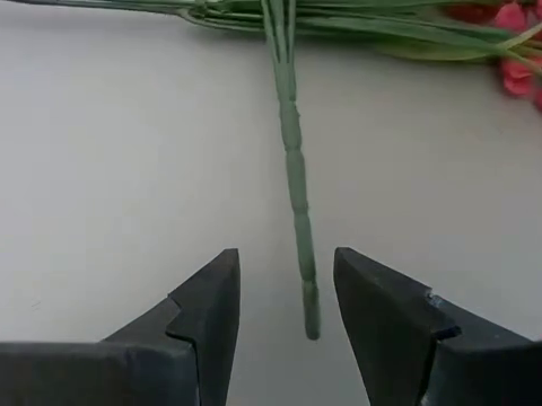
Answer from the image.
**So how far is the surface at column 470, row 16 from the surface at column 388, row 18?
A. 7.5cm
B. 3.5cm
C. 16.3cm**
B

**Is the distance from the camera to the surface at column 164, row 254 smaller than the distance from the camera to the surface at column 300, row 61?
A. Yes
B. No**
A

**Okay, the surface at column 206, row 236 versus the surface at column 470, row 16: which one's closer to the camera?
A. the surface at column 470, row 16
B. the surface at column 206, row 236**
B

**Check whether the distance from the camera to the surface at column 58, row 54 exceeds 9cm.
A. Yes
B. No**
A

